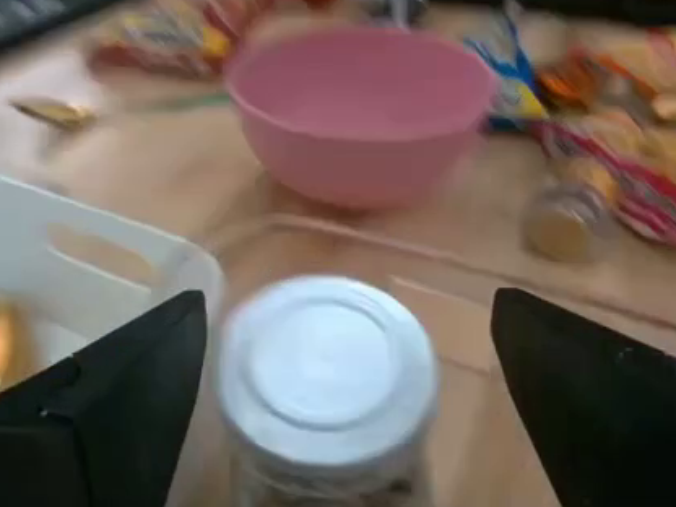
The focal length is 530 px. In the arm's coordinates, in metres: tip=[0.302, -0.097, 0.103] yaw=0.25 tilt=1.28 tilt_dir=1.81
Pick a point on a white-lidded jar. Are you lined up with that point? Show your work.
White-lidded jar: pixel (324, 371)
Where the gripper would land if lowered straight down: (358, 319)
Gap right in the picture: about -0.007 m
Gap up in the picture: about -0.012 m
Picture right, in the arm's axes = (cos(yaw), sin(yaw)) = (cos(0.25), sin(0.25)) = (0.969, 0.247)
Picture up, in the arm's axes = (-sin(yaw), cos(yaw)) = (-0.247, 0.969)
Move = gap right * picture right + gap up * picture up = -0.007 * (0.969, 0.247) + (-0.012) * (-0.247, 0.969) = (-0.004, -0.013) m
New position = tip + move = (0.302, -0.097) + (-0.004, -0.013) = (0.298, -0.110) m
Distance to move = sqrt((-0.004)^2 + (-0.013)^2) = 0.014 m
Lined up (within 0.02 m)? 0.014 < 0.02, so yes
